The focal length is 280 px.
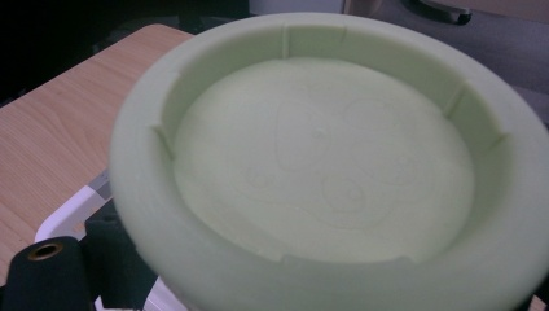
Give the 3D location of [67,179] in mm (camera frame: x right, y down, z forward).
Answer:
(-217, 26, 294)

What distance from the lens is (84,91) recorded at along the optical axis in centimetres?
38.4

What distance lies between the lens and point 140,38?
46.8 cm

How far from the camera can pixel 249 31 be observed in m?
0.111

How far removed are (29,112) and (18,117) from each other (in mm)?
12

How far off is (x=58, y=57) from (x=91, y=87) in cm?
125.3

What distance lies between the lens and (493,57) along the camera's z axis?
1.438 metres

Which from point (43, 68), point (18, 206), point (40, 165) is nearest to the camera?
point (18, 206)

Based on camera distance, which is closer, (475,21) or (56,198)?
(56,198)

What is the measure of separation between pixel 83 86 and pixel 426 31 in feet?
5.855

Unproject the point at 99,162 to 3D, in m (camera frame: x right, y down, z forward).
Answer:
(-0.191, 0.008, 0.306)

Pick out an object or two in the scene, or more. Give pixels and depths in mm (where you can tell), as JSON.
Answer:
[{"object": "basket", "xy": [70, 215], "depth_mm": 187}, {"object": "lid", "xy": [324, 175]}]

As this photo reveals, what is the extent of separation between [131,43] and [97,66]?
71 millimetres

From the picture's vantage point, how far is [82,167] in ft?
0.993

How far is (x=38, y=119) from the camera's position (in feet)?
1.153

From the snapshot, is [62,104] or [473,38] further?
[473,38]

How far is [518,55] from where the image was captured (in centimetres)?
144.7

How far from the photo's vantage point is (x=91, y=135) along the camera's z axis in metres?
0.332
